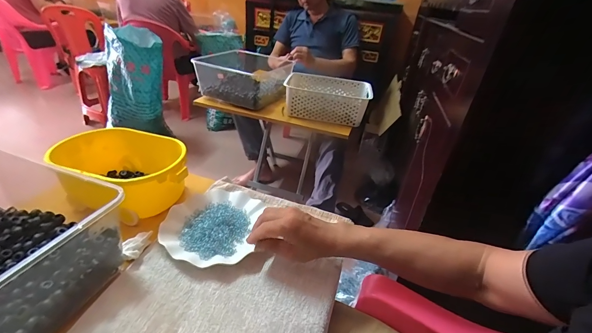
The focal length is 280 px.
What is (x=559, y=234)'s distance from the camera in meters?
0.534

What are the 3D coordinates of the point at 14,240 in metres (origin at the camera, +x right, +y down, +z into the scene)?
(-0.409, 0.108, 0.411)

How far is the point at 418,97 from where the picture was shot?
1.262 meters

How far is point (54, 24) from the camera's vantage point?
79.41 inches

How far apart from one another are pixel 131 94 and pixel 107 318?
1361 millimetres

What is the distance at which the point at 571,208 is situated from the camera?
0.515m

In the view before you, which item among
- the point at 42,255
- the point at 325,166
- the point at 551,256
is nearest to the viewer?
the point at 42,255

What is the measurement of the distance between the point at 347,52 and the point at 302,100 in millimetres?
708

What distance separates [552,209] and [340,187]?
1265 mm

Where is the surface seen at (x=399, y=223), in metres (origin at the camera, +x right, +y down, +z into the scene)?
(0.392, 0.215, 1.076)

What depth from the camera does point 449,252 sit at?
0.413m

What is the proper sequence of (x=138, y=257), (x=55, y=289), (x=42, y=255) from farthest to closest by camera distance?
1. (x=138, y=257)
2. (x=55, y=289)
3. (x=42, y=255)

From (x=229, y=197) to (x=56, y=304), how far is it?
300mm

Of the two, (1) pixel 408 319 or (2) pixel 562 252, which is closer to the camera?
(2) pixel 562 252

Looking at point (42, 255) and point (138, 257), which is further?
point (138, 257)

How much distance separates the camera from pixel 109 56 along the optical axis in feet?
4.655

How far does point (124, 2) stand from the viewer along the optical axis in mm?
1648

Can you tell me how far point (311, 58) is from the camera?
1393mm

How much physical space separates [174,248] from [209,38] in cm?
155.9

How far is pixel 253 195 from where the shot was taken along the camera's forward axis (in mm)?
591

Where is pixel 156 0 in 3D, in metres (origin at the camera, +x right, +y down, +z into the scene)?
(-0.794, -0.946, 1.615)

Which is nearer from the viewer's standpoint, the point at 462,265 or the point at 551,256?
the point at 551,256

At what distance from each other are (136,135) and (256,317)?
0.446 meters
